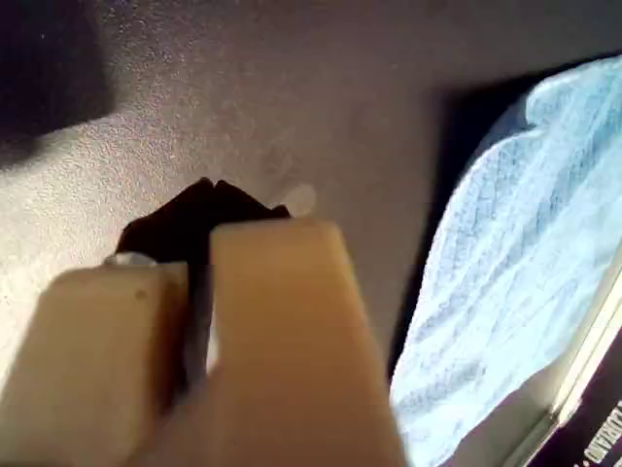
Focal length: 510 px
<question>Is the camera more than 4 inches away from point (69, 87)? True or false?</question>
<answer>False.</answer>
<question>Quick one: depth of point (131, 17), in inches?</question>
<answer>3.5</answer>
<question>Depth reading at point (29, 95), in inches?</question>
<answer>3.3</answer>
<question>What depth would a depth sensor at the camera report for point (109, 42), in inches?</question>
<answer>3.5</answer>
